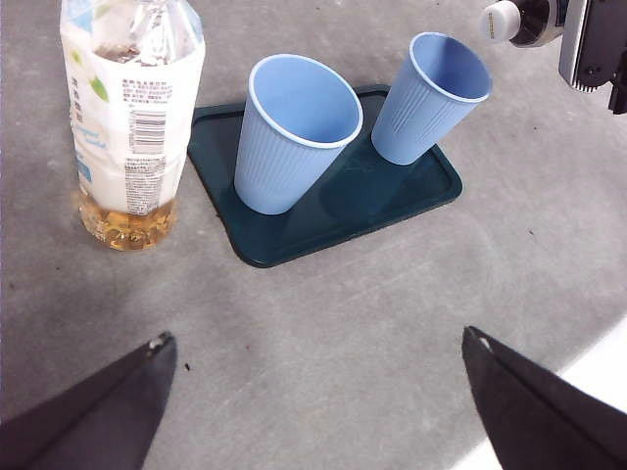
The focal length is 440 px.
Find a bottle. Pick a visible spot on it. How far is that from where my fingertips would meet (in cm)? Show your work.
Where the fingertips would meet: pixel (324, 342), depth ≈ 12.3 cm
Bottle: pixel (133, 53), depth ≈ 19.1 cm
Ahead = object depth - fingertip depth = 19.1 - 12.3 = 6.8 cm
Right of the fingertips ≈ -8.1 cm
Down from the fingertips ≈ -10.8 cm
Straight-line distance = √(ahead² + right² + down²) = √(6.8² + (-8.1)² + (-10.8)²) = 15.1 cm
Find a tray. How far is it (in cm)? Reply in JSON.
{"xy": [364, 193], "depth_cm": 42.9}
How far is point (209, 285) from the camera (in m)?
0.332
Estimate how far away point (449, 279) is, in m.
0.419
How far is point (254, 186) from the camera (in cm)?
34.6
